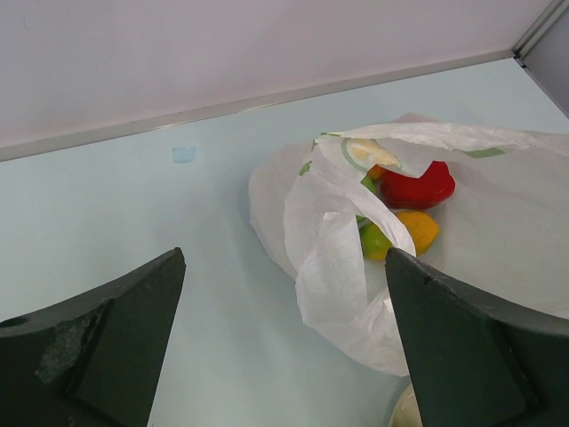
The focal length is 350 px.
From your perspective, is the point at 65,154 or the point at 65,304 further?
the point at 65,154

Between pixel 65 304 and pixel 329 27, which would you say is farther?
pixel 329 27

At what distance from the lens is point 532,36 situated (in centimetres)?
76.9

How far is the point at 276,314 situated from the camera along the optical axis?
1.408 feet

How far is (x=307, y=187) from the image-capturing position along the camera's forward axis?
0.28 meters

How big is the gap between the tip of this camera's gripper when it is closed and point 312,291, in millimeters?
138

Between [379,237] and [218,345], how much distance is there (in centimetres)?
23.8

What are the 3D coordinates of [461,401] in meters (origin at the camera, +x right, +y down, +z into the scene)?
(0.044, 0.048, 0.087)

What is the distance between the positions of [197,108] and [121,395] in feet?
1.72

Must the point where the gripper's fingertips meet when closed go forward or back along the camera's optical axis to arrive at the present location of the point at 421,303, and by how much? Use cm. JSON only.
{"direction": "back", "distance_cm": 3.8}

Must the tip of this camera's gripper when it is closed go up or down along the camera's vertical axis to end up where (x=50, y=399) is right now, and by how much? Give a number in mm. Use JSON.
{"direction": "down", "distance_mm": 20}

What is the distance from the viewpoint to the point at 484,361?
0.253ft

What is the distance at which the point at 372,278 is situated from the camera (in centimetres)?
46.9

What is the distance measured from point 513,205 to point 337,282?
445 mm

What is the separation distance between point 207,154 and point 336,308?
33.4cm

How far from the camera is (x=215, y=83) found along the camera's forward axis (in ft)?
1.76

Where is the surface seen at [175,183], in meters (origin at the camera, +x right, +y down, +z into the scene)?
(-0.156, -0.039, 0.492)

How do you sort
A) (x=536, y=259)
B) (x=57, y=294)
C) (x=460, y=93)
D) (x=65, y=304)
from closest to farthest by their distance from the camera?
(x=65, y=304)
(x=57, y=294)
(x=536, y=259)
(x=460, y=93)

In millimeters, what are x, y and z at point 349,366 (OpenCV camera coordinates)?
(75, 184, 415)

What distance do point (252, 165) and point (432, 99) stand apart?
37.6 centimetres

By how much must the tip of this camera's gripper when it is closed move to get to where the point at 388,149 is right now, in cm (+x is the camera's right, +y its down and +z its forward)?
(10.1, -7.8, 19.2)

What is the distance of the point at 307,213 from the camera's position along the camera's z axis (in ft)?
0.92

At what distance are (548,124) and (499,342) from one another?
790 mm

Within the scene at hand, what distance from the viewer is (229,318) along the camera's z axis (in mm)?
419

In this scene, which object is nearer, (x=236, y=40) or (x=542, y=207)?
(x=236, y=40)

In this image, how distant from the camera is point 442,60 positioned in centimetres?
72.2

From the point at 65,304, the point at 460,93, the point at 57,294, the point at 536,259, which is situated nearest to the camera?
the point at 65,304
